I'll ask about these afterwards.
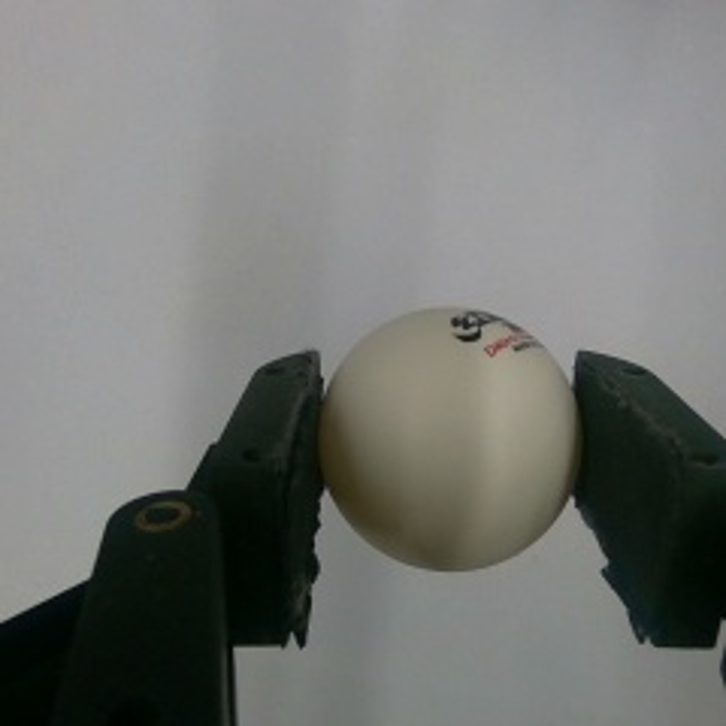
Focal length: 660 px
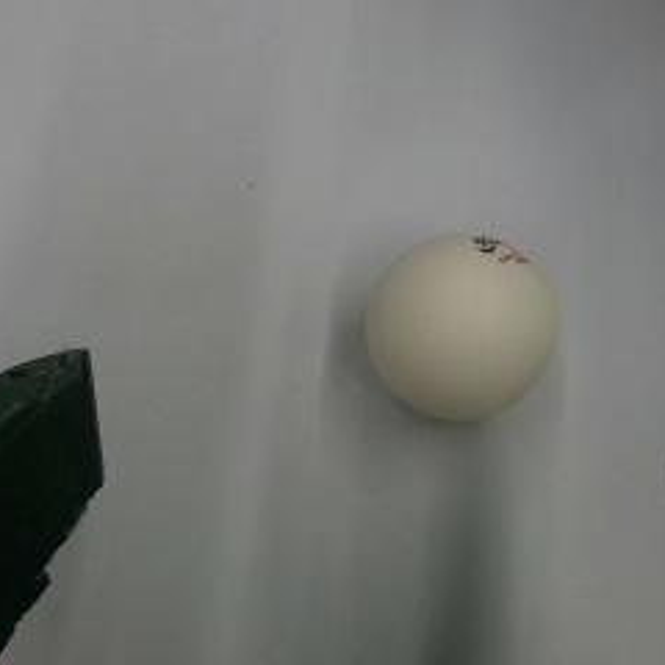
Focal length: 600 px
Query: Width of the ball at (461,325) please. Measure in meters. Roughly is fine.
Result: Approx. 0.04 m.
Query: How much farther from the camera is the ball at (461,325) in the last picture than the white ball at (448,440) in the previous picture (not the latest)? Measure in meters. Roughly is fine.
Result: 0.04 m.
